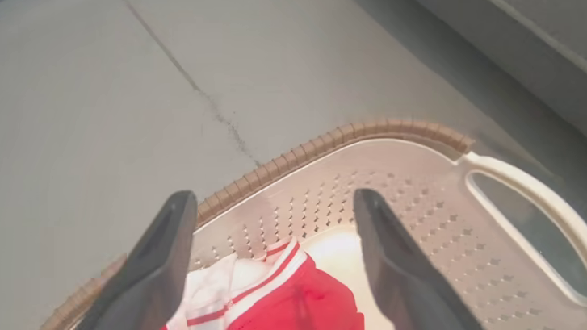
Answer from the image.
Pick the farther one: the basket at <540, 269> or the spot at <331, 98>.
The spot at <331, 98>
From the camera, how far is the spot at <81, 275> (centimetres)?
Approximately 36.0 cm
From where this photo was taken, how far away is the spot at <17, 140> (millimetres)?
Approximately 412 mm
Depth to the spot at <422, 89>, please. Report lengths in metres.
Approximately 0.447 m
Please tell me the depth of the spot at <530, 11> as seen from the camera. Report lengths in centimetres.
Approximately 31.0 cm
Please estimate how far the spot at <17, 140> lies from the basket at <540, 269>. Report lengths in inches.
Approximately 19.0 in
